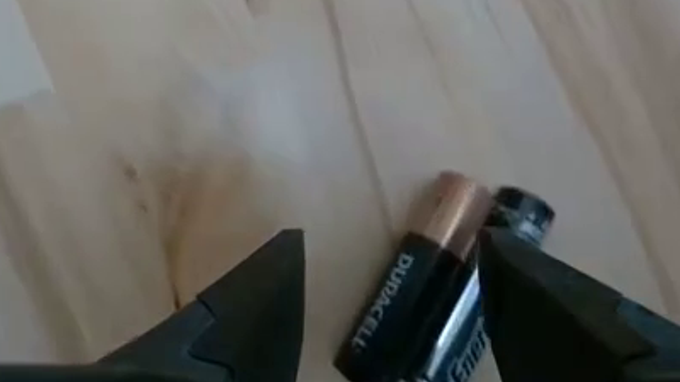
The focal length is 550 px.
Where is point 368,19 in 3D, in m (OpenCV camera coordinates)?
(0.006, -0.040, 0.125)

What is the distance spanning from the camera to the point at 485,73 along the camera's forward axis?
0.430 ft

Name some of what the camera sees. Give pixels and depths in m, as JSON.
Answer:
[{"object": "batteries", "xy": [439, 289], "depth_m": 0.116}]

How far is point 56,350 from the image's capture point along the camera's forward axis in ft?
0.353

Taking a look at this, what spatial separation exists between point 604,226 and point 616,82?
0.037m

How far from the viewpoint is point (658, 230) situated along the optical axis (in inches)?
5.52

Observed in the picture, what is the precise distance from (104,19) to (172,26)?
0.014 metres

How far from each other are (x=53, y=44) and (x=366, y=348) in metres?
0.089

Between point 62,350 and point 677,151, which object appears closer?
point 62,350

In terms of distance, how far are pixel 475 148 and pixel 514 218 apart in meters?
0.020

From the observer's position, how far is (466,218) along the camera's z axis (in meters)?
0.119

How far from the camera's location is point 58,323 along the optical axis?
10.8cm

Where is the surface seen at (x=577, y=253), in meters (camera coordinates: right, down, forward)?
(0.058, 0.015, 0.135)

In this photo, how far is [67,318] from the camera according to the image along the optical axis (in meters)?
0.108

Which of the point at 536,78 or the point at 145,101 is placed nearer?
the point at 145,101

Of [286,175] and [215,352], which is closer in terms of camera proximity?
[215,352]

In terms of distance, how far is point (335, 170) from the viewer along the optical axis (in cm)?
12.2

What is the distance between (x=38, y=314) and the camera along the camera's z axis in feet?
0.351
